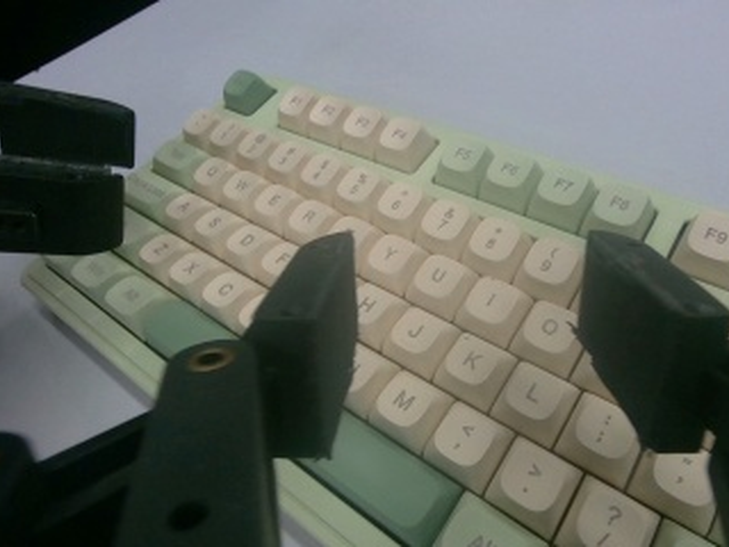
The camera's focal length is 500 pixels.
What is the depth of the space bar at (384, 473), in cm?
11.8
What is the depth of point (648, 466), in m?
0.114
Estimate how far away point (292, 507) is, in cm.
12.8
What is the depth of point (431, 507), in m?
0.116
